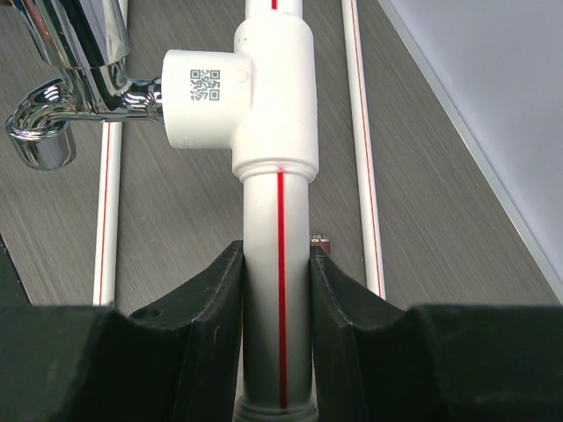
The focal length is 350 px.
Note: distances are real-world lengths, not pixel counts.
Q1. I'd like to know the distance between the spot at pixel (30,228) and the spot at pixel (142,269). Roughly is fine.
A1. 6 inches

Q2. Check the photo: how much farther is the spot at pixel (502,20) than the spot at pixel (259,213)? Roughly is fine.
A2. 14 inches

Q3. Give the depth of the spot at pixel (142,269) relative to the camera. Roughly is fine.
A3. 19 inches

